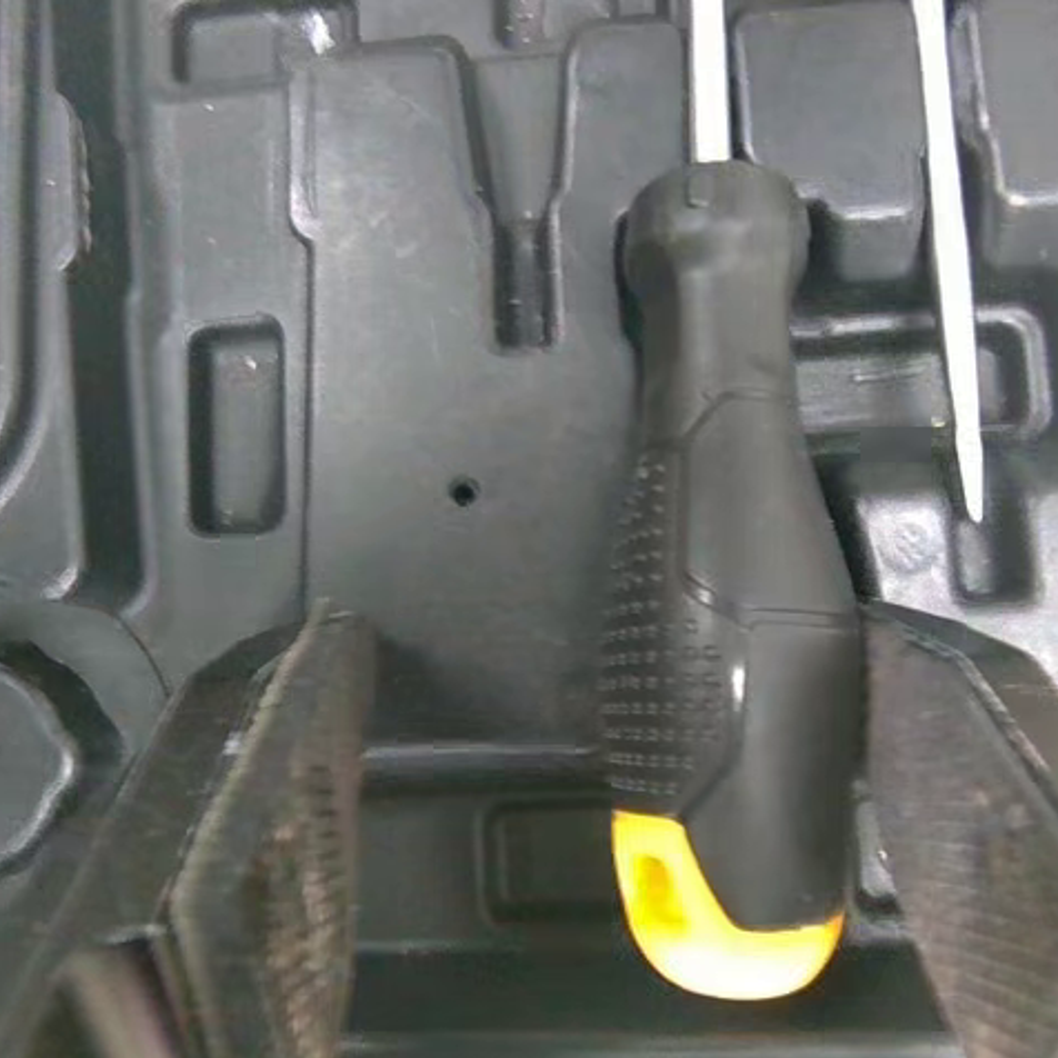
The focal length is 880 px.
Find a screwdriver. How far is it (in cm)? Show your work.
Position in the image: (730, 665)
Opposite edges: (714, 993), (755, 168)
Size in the image = √((755 − 714)² + (993 − 168)²) = 826 px
True size ≈ 8.7 cm
Depth = focal length × true size ÷ size in the image = 880 × 8.7 ÷ 826 = 9.3 cm
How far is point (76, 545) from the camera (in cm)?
11.0
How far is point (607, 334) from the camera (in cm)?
10.4
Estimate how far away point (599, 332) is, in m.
0.105
